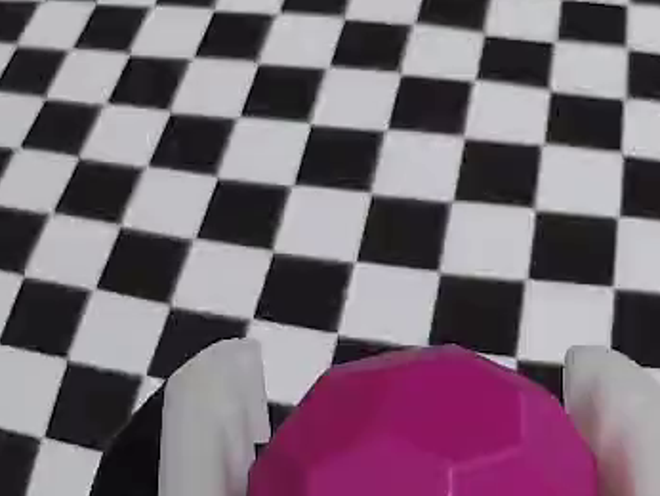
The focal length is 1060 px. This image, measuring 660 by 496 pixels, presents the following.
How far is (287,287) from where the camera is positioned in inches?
9.63

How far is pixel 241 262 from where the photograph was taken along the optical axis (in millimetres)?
250

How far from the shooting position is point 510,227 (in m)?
0.247

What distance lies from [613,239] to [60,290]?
0.441ft

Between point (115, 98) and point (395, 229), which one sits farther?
point (115, 98)

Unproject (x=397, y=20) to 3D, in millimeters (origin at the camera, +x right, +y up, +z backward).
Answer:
(19, 65, -293)

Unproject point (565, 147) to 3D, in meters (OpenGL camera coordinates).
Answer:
(0.059, 0.025, -0.259)

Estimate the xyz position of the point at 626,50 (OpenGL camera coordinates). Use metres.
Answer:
(0.082, 0.055, -0.278)

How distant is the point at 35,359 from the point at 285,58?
11.1 centimetres

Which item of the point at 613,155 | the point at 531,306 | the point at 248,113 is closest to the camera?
the point at 531,306

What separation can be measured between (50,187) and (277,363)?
0.084m

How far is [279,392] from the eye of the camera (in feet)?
0.743

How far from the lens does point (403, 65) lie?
0.924ft

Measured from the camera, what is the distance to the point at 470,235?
0.809 feet

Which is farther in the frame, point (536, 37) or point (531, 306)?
point (536, 37)

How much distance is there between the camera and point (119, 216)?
26.1 centimetres

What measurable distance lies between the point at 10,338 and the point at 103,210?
0.043 m

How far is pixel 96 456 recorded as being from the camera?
0.726ft

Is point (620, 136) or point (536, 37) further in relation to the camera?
point (536, 37)

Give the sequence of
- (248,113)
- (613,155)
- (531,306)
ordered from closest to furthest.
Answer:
(531,306) < (613,155) < (248,113)

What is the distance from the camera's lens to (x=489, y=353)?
0.228 meters

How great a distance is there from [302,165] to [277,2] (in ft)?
0.211

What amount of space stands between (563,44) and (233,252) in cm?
10.9
